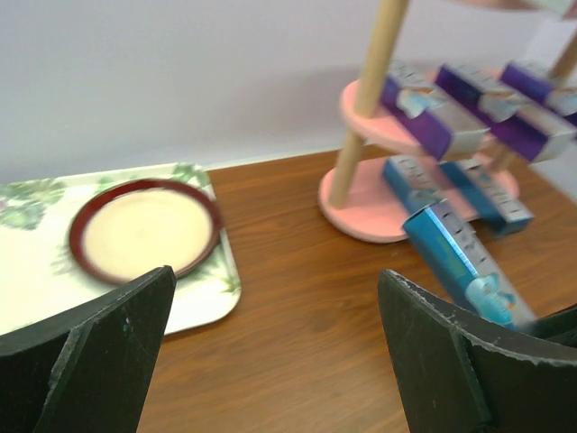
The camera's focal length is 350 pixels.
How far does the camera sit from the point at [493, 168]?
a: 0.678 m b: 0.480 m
a
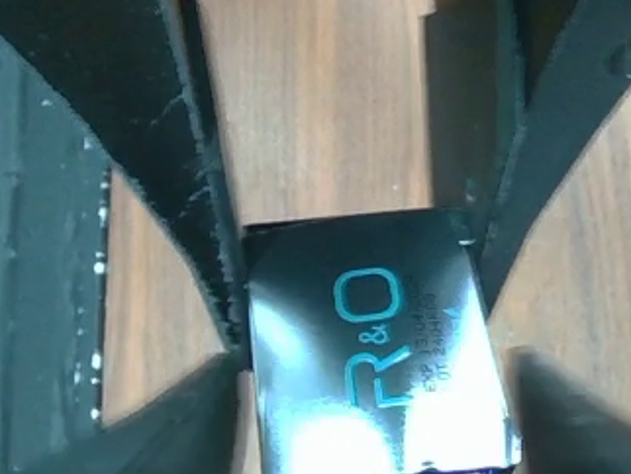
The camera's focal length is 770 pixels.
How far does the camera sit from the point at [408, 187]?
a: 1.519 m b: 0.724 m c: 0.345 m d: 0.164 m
c
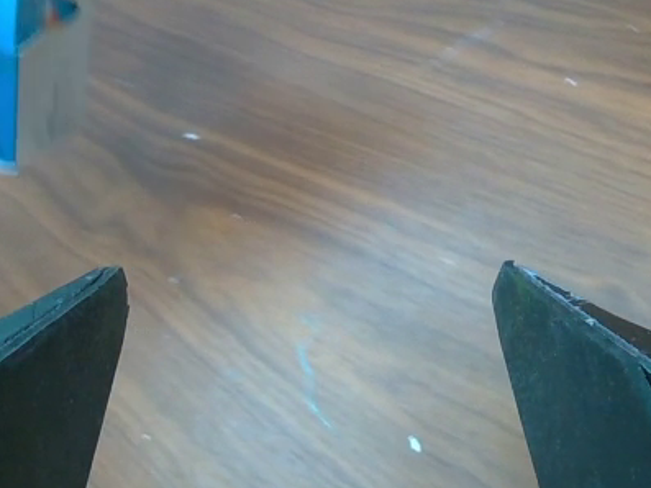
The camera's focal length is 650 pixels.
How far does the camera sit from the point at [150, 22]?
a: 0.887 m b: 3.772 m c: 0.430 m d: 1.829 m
c
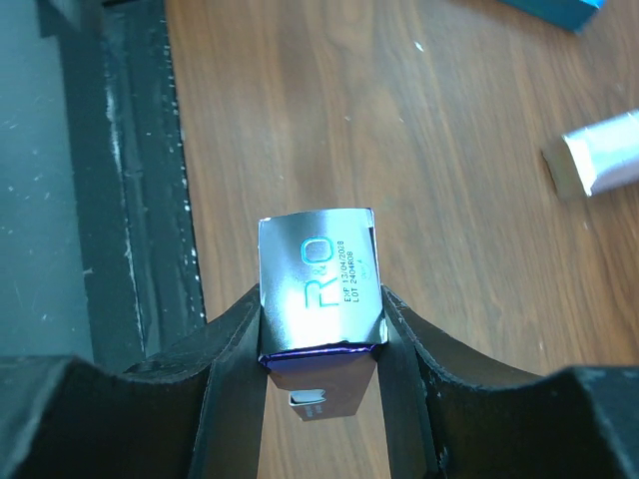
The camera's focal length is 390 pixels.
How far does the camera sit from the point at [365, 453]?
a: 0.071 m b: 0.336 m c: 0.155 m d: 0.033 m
b
